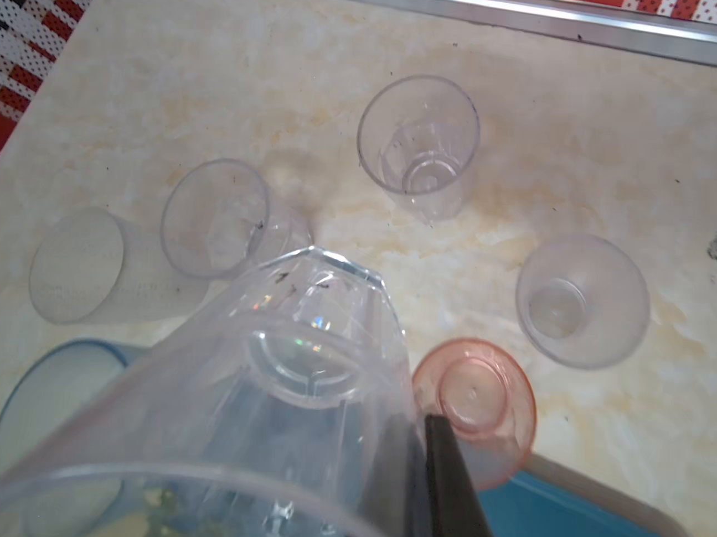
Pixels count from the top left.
Give the 3D distance separating the spot at pixel column 114, row 174 and the spot at pixel column 227, row 63. (in millimetres) Leave out the unit.
166
Pick the farther one: the spot at pixel column 227, row 63 or the spot at pixel column 696, row 11.
spot at pixel column 227, row 63
please estimate depth for the spot at pixel column 114, row 174
(in millimetres) Leave out the unit.
440
What is the true 3D distance from the spot at pixel column 12, row 163 to the spot at pixel column 36, row 183 in millimetres? Leave out the unit.
49
